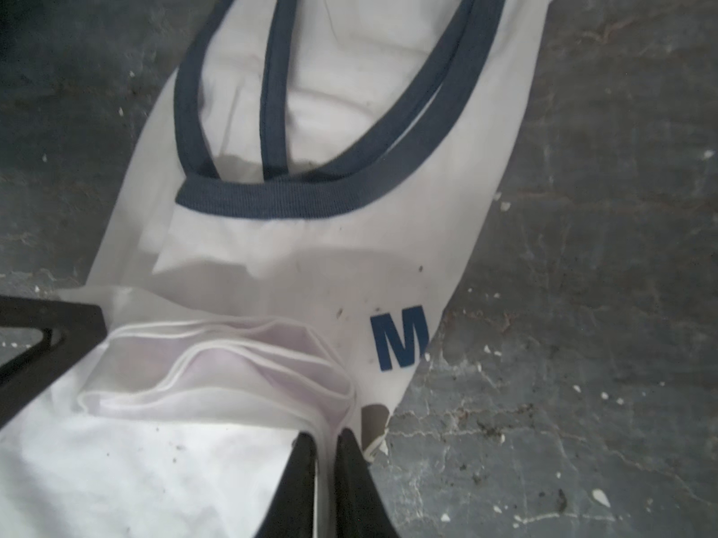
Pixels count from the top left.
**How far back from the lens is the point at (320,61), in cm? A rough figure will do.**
17 cm.

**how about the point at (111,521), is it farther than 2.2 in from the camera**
Yes.

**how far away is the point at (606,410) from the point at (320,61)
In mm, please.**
233 mm.

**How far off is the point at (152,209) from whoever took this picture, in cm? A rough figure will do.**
17 cm.

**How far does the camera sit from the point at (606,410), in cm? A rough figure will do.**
17 cm.

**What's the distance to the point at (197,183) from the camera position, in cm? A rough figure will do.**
15 cm.

